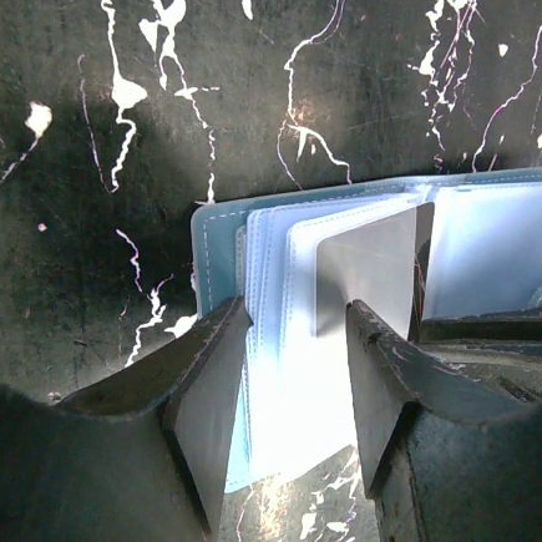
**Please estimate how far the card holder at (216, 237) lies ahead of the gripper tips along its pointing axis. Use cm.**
roughly 1.1 centimetres

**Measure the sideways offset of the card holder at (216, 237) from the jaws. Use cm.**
left 2.2 centimetres

